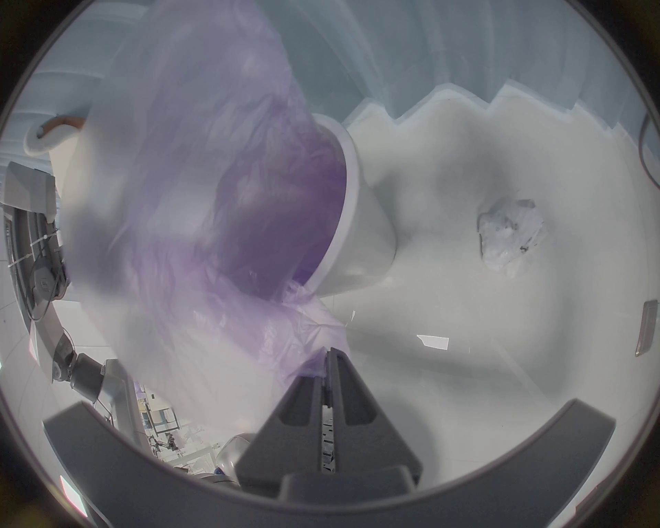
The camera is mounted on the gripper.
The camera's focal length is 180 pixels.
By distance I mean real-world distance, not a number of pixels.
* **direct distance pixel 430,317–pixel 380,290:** 0.103 meters
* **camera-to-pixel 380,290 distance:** 0.327 meters
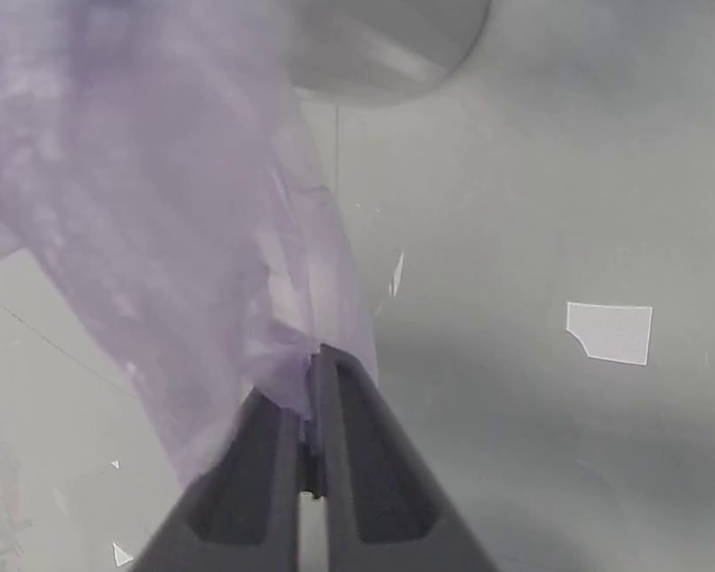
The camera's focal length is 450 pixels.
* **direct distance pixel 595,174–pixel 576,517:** 0.243 meters
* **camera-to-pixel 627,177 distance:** 0.260 meters
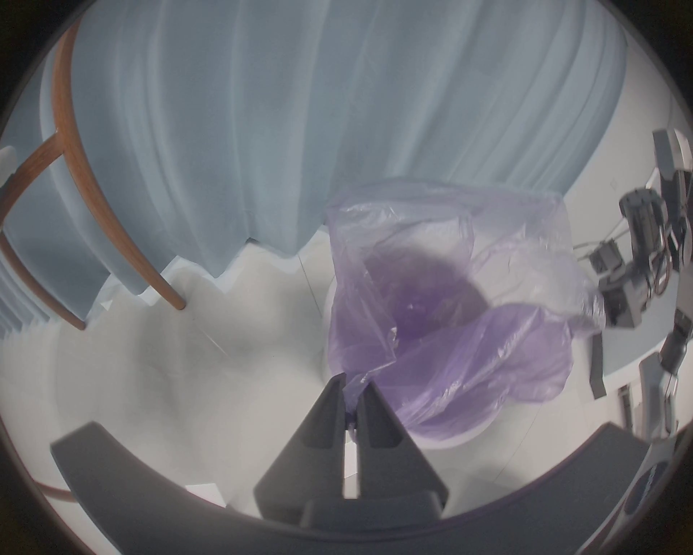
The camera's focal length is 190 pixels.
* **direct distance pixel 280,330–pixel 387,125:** 0.452 meters
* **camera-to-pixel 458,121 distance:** 0.322 meters
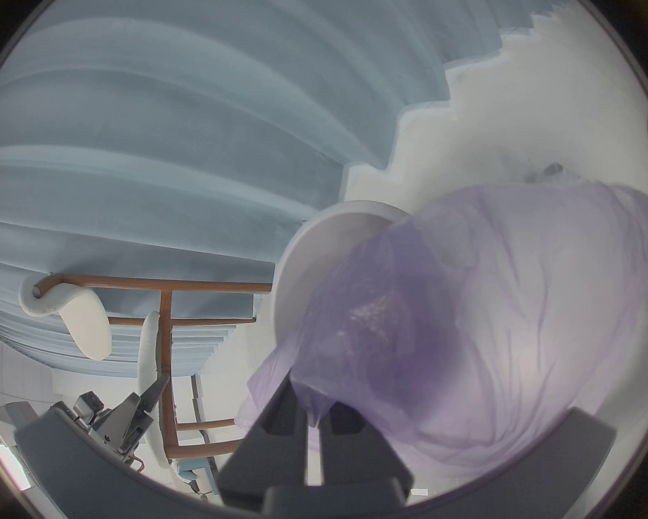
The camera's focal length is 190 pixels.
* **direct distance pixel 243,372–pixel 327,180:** 1.018 meters
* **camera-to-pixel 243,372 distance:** 0.872 meters
